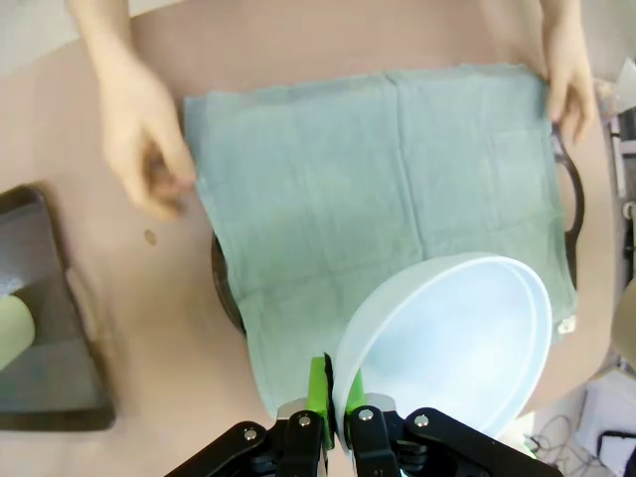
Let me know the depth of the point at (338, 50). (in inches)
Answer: 13.4 in
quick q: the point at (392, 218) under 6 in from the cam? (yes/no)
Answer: no
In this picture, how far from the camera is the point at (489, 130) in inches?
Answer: 13.8 in
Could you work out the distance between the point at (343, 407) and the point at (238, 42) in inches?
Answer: 13.4 in
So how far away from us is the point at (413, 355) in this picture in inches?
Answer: 6.8 in
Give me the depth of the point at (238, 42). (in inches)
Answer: 12.5 in
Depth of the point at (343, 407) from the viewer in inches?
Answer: 4.3 in
